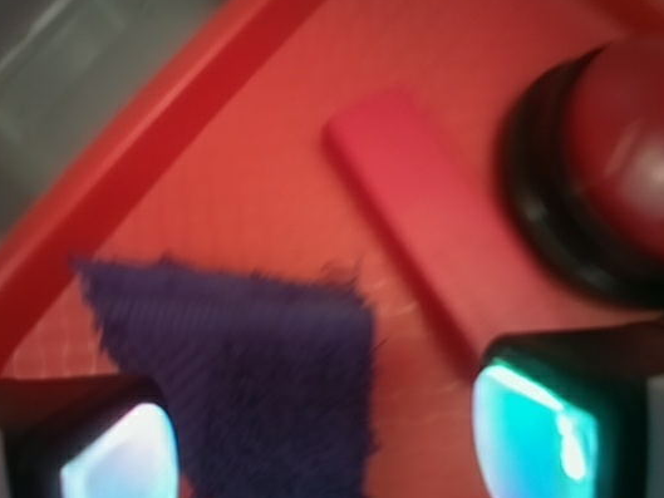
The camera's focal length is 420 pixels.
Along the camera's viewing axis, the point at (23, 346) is 0.119 metres out.
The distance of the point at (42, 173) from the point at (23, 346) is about 0.065 metres.
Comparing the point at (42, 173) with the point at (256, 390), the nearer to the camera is the point at (256, 390).
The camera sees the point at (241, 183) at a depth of 0.130 metres.
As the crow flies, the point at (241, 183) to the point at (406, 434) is 0.090 metres.
